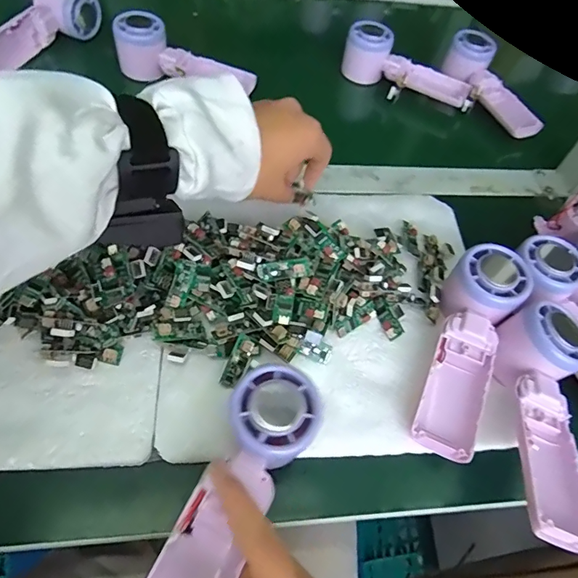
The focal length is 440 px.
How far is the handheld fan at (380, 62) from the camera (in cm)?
55.0
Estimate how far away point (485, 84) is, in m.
0.522
